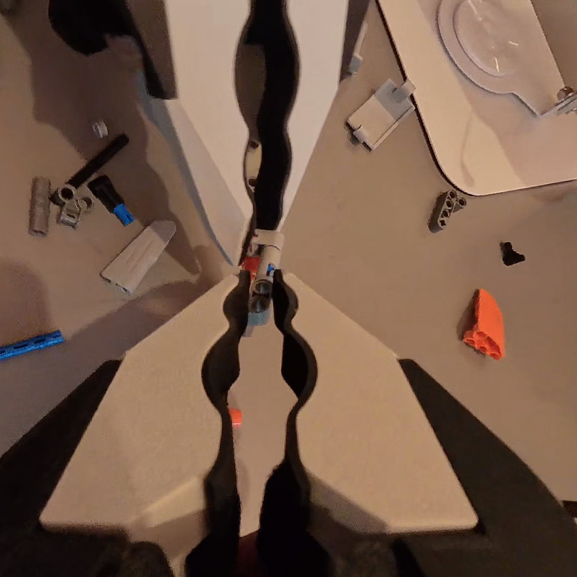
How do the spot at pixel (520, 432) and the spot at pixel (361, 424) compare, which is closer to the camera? The closer one is the spot at pixel (361, 424).
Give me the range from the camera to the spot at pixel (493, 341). Depth: 25.8 centimeters.
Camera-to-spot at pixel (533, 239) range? It's 32.2 centimeters away.
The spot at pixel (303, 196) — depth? Depth: 24.7 centimeters.
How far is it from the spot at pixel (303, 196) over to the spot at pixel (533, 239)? I'd say 17.9 centimeters.
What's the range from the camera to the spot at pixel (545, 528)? Roughly 6.4 centimeters from the viewpoint.
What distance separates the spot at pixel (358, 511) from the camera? Around 6.4 centimeters.
